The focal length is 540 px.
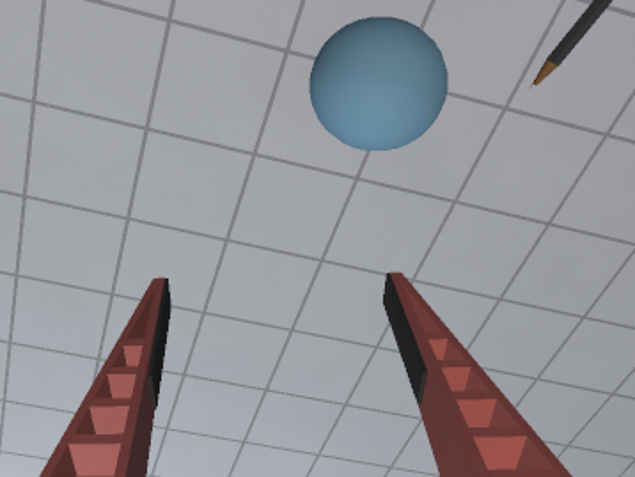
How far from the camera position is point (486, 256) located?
1.093 feet

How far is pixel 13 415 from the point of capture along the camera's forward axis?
1.209 ft

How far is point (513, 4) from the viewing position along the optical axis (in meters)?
0.247

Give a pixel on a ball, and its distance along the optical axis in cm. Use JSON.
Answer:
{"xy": [378, 84], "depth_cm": 20.3}

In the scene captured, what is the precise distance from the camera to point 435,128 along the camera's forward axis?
0.279 metres

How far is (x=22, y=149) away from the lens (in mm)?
253
